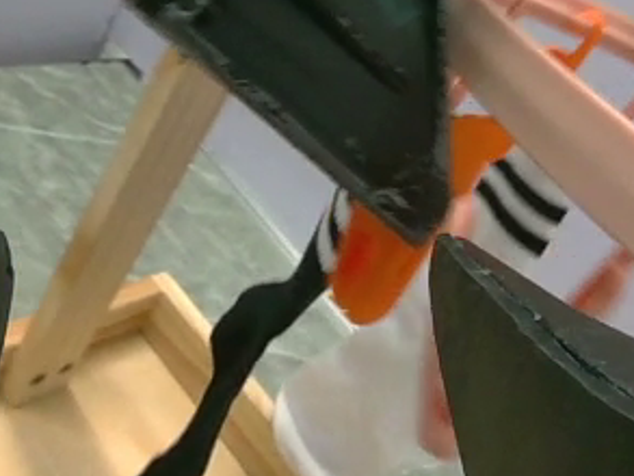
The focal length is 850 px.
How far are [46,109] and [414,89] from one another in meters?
0.656

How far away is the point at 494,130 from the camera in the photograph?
197mm

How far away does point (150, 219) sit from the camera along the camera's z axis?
0.472 metres

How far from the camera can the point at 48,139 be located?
742 millimetres

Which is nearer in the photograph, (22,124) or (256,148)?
(22,124)

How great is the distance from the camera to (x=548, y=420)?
0.095 metres

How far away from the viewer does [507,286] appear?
4.66 inches

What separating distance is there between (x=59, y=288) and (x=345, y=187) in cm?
33.6

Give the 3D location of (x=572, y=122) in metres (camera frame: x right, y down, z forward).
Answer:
(0.049, -0.022, 0.166)

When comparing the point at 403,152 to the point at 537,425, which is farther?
the point at 403,152

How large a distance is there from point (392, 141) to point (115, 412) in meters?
0.447

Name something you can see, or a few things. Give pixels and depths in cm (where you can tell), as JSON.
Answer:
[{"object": "orange clip", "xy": [377, 267], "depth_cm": 20.3}, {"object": "black sock", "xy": [219, 390]}]

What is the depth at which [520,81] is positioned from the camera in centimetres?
17.4

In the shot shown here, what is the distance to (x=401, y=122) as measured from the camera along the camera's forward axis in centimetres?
18.2

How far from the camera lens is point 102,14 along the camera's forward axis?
89.0cm

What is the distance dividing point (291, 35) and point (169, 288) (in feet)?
1.541

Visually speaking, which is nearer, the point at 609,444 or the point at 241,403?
the point at 609,444

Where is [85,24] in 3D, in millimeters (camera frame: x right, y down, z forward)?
(-248, -228, 879)
